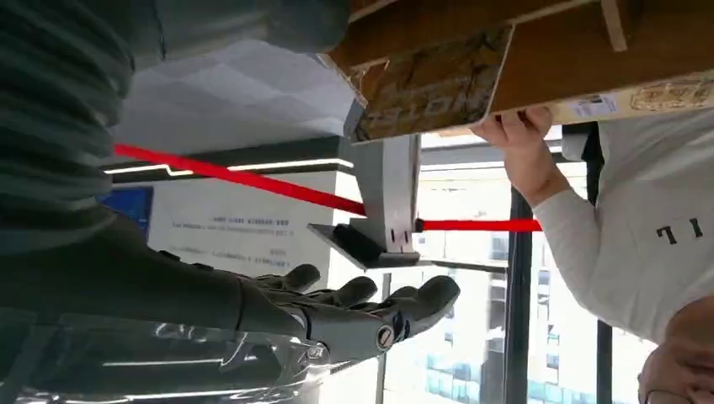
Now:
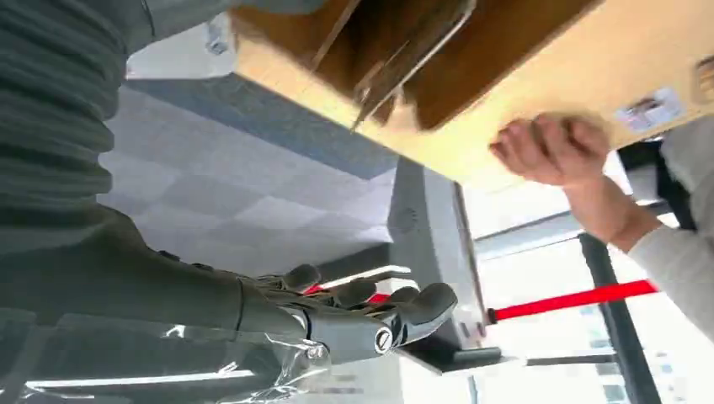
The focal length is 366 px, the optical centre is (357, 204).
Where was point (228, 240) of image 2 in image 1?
[173, 102]
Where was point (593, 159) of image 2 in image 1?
[536, 133]
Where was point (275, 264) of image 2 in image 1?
[221, 136]
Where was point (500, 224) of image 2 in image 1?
[449, 140]
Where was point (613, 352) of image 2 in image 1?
[507, 265]
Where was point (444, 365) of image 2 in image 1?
[367, 262]
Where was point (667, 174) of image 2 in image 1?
[597, 141]
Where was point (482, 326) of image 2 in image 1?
[409, 234]
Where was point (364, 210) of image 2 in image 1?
[322, 101]
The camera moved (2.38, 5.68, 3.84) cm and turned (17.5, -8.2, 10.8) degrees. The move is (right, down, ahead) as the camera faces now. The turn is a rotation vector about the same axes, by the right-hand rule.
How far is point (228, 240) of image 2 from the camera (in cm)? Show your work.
Match in image 1: (173, 102)
Lens distortion: small
Without the rotation = (173, 102) rotated by (-17.5, 8.2, -10.8) degrees = (234, 247)
Parallax in y = 247 - 240 = 7 px, too small to triangulate
Depth by eye: about 299.8 cm
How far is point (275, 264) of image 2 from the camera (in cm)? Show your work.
Match in image 1: (221, 136)
Lens distortion: small
Without the rotation = (221, 136) rotated by (-17.5, 8.2, -10.8) degrees = (279, 270)
Parallax in y = 270 - 264 = 6 px, too small to triangulate
Depth by eye: about 381.3 cm
